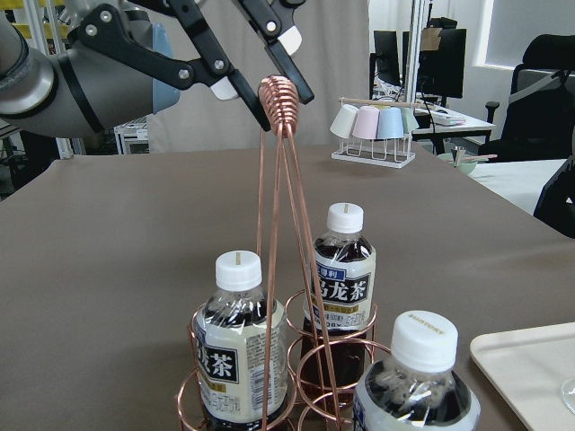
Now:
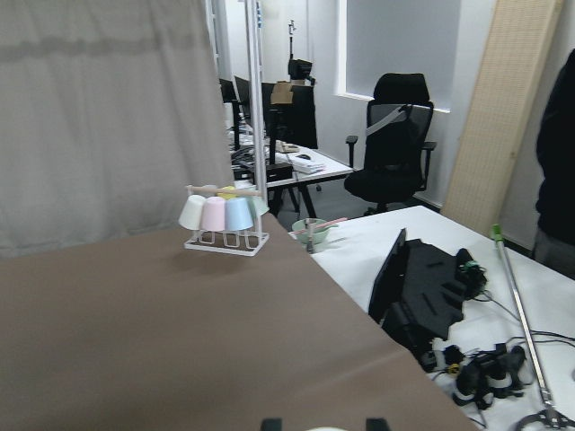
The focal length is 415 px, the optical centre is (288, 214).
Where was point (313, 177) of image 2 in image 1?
[451, 129]
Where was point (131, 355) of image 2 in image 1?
[292, 217]
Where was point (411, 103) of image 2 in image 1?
[568, 70]
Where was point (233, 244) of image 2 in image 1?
[380, 157]
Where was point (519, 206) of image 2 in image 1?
out of view
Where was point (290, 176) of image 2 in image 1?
[427, 126]
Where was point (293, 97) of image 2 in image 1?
[440, 43]
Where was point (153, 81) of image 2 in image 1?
[306, 15]
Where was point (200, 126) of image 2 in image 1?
[345, 63]
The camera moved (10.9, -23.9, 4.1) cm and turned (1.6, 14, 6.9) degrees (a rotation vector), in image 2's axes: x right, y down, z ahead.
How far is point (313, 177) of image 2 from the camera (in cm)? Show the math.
Match in image 1: (451, 129)
Lens distortion: small
With the camera's turn undone = (451, 129) rotated by (-1.6, -14, -6.9) degrees = (332, 134)
Shift in y = 134 - 177 = -43 px
Pixels from centre = 134 - 214 = -80 px
Depth = (focal length * move down - pixels from centre * move ahead) / shift = (415 * (-23.9) - (-80) * 4.1) / (-43) = (-9918.5 - (-328)) / (-43) = -9590.5 / (-43) = 223.0 cm
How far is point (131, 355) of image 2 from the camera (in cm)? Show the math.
Match in image 1: (292, 217)
Lens distortion: small
With the camera's turn undone = (292, 217) rotated by (-1.6, -14, -6.9) degrees = (190, 235)
Shift in y = 235 - 355 = -120 px
Pixels from centre = 235 - 214 = 21 px
Depth = (focal length * move down - pixels from centre * move ahead) / shift = (415 * (-23.9) - 21 * 4.1) / (-120) = (-9918.5 - 86.1) / (-120) = -10004.6 / (-120) = 83.4 cm
